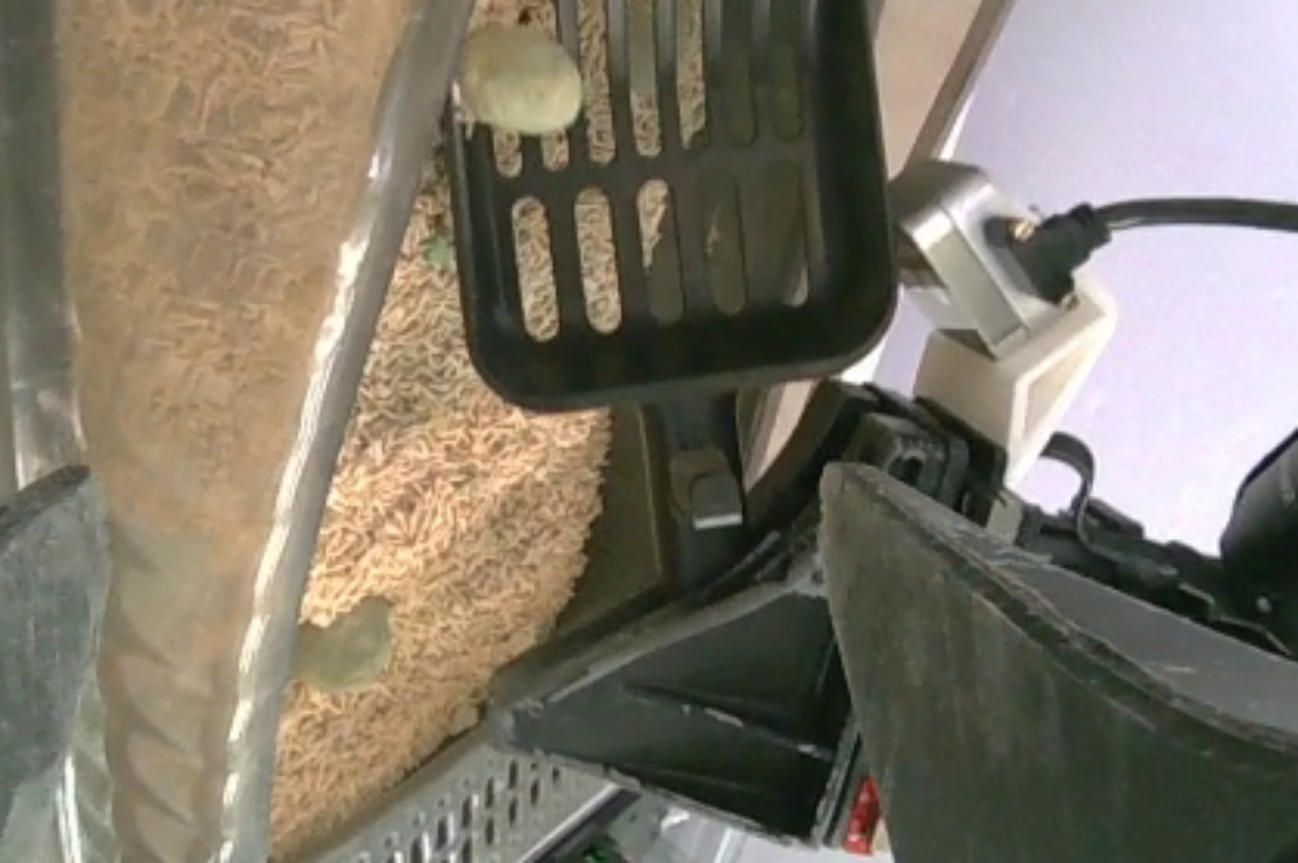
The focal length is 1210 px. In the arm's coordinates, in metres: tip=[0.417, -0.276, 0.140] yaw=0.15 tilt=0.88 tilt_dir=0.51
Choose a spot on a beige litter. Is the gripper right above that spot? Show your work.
Beige litter: at (464, 498)
Where the gripper would land: (321, 413)
Error right in the picture ≈ 0.117 m
Error up in the picture ≈ -0.140 m
Picture right, in the arm's axes = (cos(yaw), sin(yaw)) = (cos(0.15), sin(0.15)) = (0.989, 0.149)
Picture up, in the arm's axes = (-sin(yaw), cos(yaw)) = (-0.149, 0.989)
Move = error right × picture right + error up × picture up = 0.117 × (0.989, 0.149) + (-0.140) × (-0.149, 0.989) = (0.137, -0.121) m
Goal = tip + move = (0.417, -0.276) + (0.137, -0.121) = (0.554, -0.397) m
Distance to move = √(0.137² + (-0.121)²) = 0.183 m
Lined up (within 0.02 m)? 0.183 ≥ 0.02, so no
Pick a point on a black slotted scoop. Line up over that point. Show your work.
Black slotted scoop: at (678, 246)
Where the gripper would land: (321, 413)
Error right in the picture ≈ 0.135 m
Error up in the picture ≈ -0.043 m (measured parallel to the ground, though from here the point appears above the landing spot)
Picture right, in the arm's axes = (cos(yaw), sin(yaw)) = (cos(0.15), sin(0.15)) = (0.989, 0.149)
Picture up, in the arm's axes = (-sin(yaw), cos(yaw)) = (-0.149, 0.989)
Move = error right × picture right + error up × picture up = 0.135 × (0.989, 0.149) + (-0.043) × (-0.149, 0.989) = (0.140, -0.022) m
Goal = tip + move = (0.417, -0.276) + (0.140, -0.022) = (0.557, -0.298) m
Distance to move = √(0.140² + (-0.022)²) = 0.142 m
Already lined up (within 0.02 m)? 0.142 ≥ 0.02, so no
